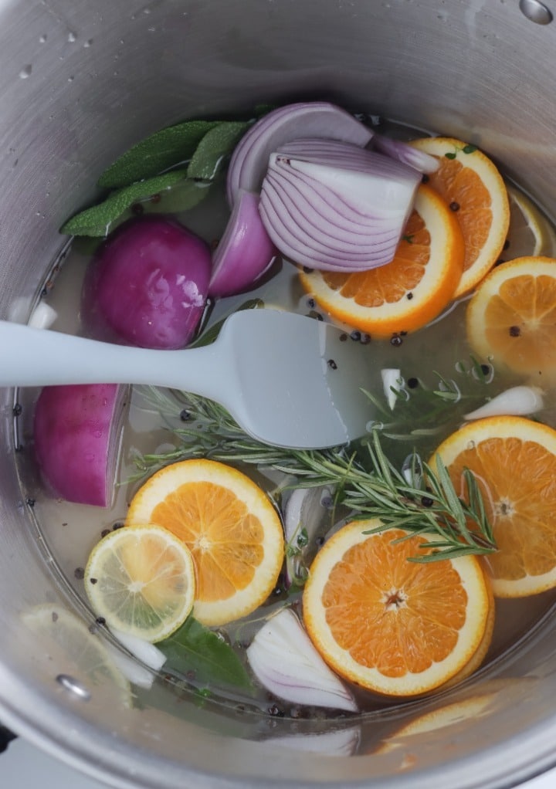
the orange slice near column 393, row 611 how wide
(in inches)
3.0

Compared to 1 in, is the red onion wedge near column 337, row 205 wider?
Yes.

The rosemary sprig near column 340, row 473 less wide than 0.8 in?
No.

How wide must the gripper open to fit around the submerged lemon slice near column 141, row 581, in inches?
2.0

Measure longest side of the rosemary sprig near column 340, row 473. (in inches)
6.0

Distance between the red onion wedge near column 337, row 205 and the submerged lemon slice near column 141, row 581 please
(in inches)
7.0

At what distance from the camera does the orange slice near column 393, row 611 appear, in inches?
17.6

